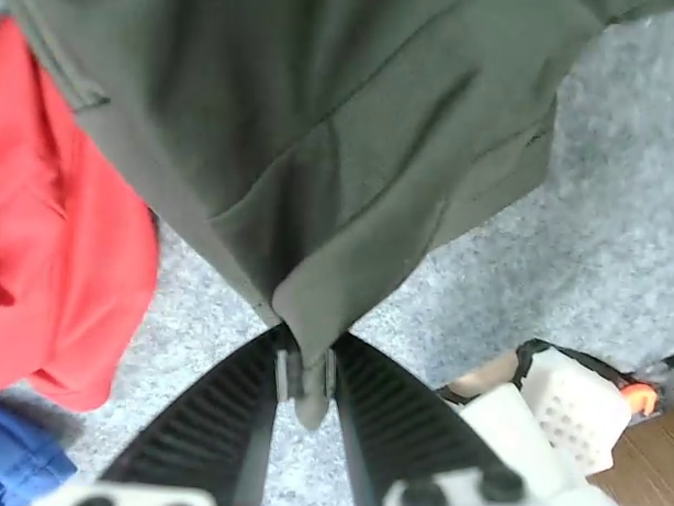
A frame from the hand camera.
What's the depth of point x=199, y=316 in this frame in cm? -> 17.5cm.
Range to point x=262, y=348 in cm? -> 11.8cm.
how about point x=21, y=159, is it farther than 5cm from the camera
Write 1 for yes and 0 for no. -> 1
What's the z-distance of point x=258, y=368 from the camera in cm? -> 11.0cm.
Tell me the distance from the viewpoint to point x=146, y=238. Answer in cm. -> 14.7cm.
